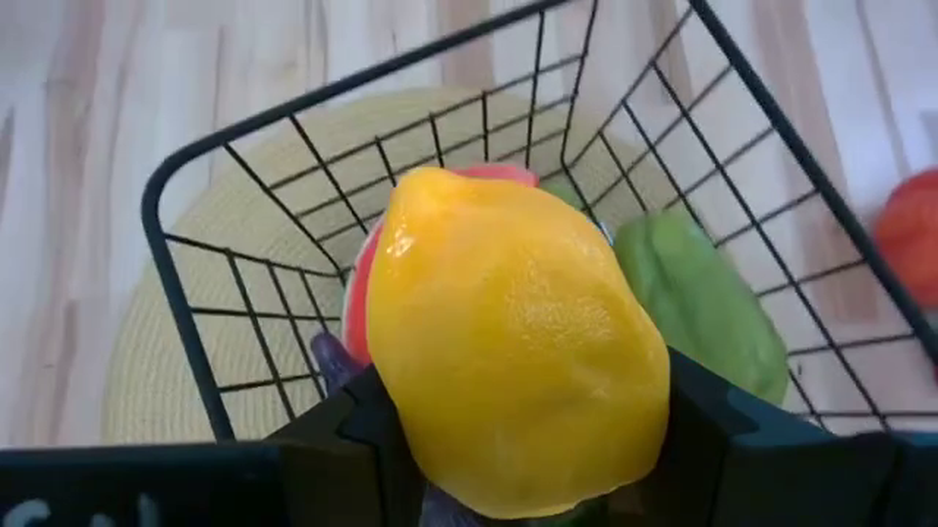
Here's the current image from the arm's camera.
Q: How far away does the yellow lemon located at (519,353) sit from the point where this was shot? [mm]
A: It's about 72 mm away.
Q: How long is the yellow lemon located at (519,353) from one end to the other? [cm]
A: Looks like 6.2 cm.
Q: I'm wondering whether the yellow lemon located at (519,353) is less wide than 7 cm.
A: Yes.
